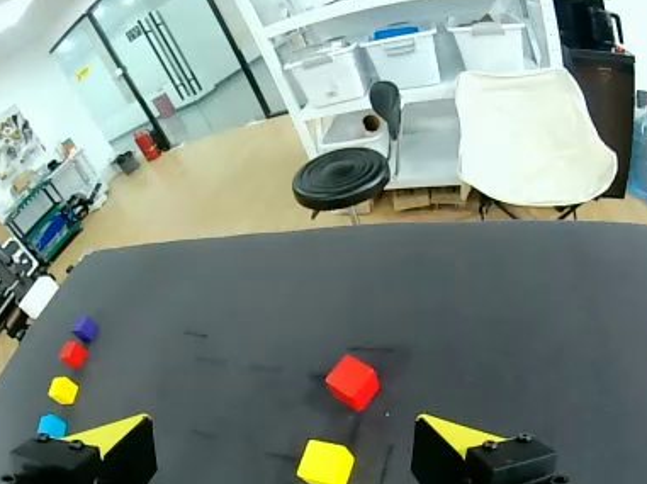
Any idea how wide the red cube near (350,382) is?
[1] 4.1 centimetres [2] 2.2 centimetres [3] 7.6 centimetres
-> [1] 4.1 centimetres
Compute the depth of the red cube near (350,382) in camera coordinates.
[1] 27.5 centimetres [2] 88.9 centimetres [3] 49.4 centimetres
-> [1] 27.5 centimetres
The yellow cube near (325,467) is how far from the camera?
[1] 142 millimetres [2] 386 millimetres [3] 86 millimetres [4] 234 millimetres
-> [4] 234 millimetres
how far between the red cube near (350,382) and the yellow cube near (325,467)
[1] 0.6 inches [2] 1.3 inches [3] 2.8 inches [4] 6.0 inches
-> [3] 2.8 inches
